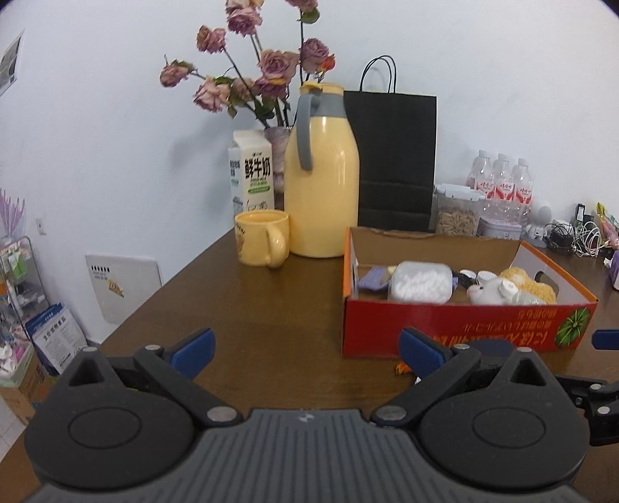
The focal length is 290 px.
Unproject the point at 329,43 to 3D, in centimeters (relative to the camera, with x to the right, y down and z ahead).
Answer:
(5.5, -54.3, 57.8)

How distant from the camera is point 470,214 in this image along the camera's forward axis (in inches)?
22.03

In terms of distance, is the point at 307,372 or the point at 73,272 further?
the point at 73,272

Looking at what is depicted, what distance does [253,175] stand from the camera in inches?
22.24

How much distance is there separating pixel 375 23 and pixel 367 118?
301mm

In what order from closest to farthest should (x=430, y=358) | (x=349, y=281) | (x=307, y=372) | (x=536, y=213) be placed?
(x=430, y=358), (x=307, y=372), (x=349, y=281), (x=536, y=213)

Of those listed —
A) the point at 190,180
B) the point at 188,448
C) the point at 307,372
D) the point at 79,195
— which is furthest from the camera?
the point at 79,195

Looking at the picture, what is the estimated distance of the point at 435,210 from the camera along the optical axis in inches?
24.14

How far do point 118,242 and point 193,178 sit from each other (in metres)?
0.422

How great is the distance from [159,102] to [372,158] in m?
0.650

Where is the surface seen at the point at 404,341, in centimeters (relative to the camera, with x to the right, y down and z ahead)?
(4.6, 3.9, 12.8)

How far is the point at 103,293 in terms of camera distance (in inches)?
39.52

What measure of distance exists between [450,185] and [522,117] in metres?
0.328

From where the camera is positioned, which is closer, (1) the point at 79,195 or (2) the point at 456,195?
(2) the point at 456,195

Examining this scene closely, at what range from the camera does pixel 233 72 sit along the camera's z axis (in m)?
0.636

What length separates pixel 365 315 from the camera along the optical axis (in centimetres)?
25.1

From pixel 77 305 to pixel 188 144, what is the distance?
41.21 inches

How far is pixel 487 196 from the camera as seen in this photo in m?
0.610

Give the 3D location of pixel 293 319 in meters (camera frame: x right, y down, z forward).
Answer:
(-0.018, 0.073, 0.346)

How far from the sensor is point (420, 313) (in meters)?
0.243

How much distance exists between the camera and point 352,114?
561 mm

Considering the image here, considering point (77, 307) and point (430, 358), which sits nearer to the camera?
point (430, 358)

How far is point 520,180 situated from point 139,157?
112.0cm
